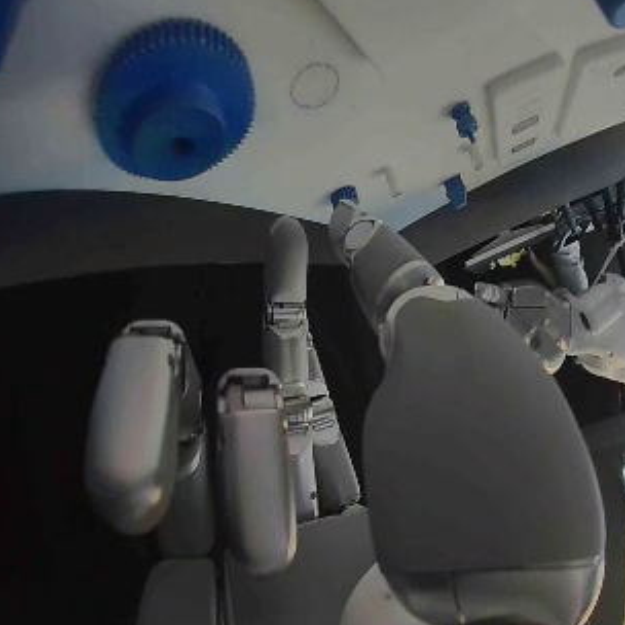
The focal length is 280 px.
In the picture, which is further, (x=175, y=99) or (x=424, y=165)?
(x=424, y=165)

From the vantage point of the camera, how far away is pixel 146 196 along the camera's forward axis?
14.7 centimetres

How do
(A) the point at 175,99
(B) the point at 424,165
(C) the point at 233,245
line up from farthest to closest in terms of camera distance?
(C) the point at 233,245 > (B) the point at 424,165 > (A) the point at 175,99

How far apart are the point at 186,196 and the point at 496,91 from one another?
0.626ft

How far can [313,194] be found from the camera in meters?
0.21

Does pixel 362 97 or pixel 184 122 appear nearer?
pixel 184 122

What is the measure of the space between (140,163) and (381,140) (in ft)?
0.46

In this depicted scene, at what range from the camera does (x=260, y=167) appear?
6.19 inches

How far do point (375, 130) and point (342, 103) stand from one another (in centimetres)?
3.5

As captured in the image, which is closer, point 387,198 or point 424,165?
point 424,165

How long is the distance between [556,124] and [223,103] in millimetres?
259

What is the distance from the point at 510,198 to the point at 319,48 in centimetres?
38.5

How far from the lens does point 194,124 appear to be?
0.288 ft

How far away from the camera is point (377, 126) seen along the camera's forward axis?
152mm

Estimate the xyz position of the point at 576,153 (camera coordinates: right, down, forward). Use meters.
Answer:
(0.316, -0.176, 0.223)

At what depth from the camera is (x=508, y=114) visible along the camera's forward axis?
0.14m

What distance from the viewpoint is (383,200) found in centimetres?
25.2

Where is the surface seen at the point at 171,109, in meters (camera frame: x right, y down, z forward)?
(-0.048, -0.053, 0.079)

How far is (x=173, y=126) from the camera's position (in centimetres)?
8.4

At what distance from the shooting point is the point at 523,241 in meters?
1.28

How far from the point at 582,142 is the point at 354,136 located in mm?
296

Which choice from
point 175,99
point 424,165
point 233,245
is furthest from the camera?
point 233,245

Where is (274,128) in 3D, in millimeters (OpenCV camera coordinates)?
(-21, -75, 132)
